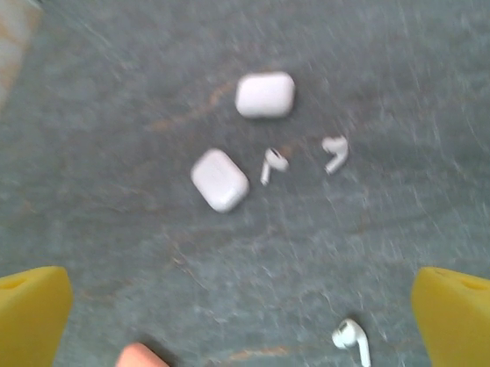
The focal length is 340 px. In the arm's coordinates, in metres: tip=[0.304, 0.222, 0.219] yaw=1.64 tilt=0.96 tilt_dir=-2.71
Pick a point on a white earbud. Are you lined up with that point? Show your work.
White earbud: pixel (348, 335)
Spot straight below the gripper: (361, 295)
Gap right in the picture ≈ -0.012 m
Gap up in the picture ≈ -0.026 m
Picture right, in the arm's axes = (cos(yaw), sin(yaw)) = (cos(1.64), sin(1.64)) = (-0.069, 0.998)
Picture up, in the arm's axes = (-sin(yaw), cos(yaw)) = (-0.998, -0.069)
Move = gap right × picture right + gap up × picture up = -0.012 × (-0.069, 0.998) + (-0.026) × (-0.998, -0.069) = (0.027, -0.010) m
Goal = tip + move = (0.304, 0.222) + (0.027, -0.010) = (0.331, 0.212) m
Length of the move = √(0.027² + (-0.010)²) = 0.029 m
Lined up (within 0.02 m)? 0.029 ≥ 0.02, so no
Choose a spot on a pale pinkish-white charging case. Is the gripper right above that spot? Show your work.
Pale pinkish-white charging case: pixel (219, 180)
Spot straight below the gripper: (361, 295)
Gap right in the picture ≈ -0.113 m
Gap up in the picture ≈ 0.104 m
Picture right, in the arm's axes = (cos(yaw), sin(yaw)) = (cos(1.64), sin(1.64)) = (-0.069, 0.998)
Picture up, in the arm's axes = (-sin(yaw), cos(yaw)) = (-0.998, -0.069)
Move = gap right × picture right + gap up × picture up = -0.113 × (-0.069, 0.998) + 0.104 × (-0.998, -0.069) = (-0.096, -0.120) m
Goal = tip + move = (0.304, 0.222) + (-0.096, -0.120) = (0.208, 0.102) m
Length of the move = √((-0.096)² + (-0.120)²) = 0.154 m
Lined up (within 0.02 m)? 0.154 ≥ 0.02, so no
